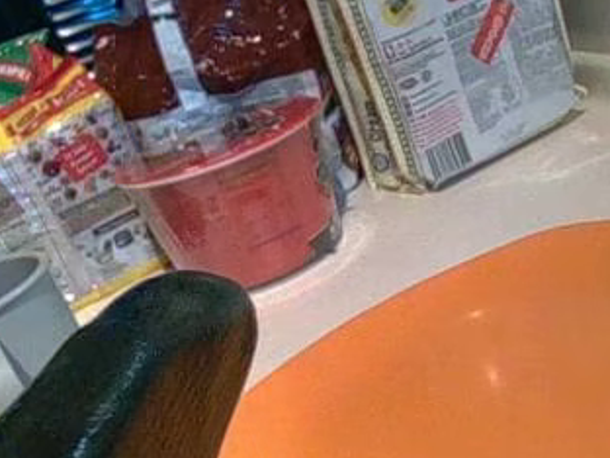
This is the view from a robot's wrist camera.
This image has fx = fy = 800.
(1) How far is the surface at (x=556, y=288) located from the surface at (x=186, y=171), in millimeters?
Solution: Roughly 212 mm in a straight line.
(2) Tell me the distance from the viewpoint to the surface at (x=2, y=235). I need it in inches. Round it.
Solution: 21 in, roughly.
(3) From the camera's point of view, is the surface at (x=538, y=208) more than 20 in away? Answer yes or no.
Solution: no
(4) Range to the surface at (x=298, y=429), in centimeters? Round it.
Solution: Around 32 cm.
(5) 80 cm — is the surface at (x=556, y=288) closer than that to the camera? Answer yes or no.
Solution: yes
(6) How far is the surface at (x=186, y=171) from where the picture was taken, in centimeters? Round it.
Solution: About 45 cm from the camera.
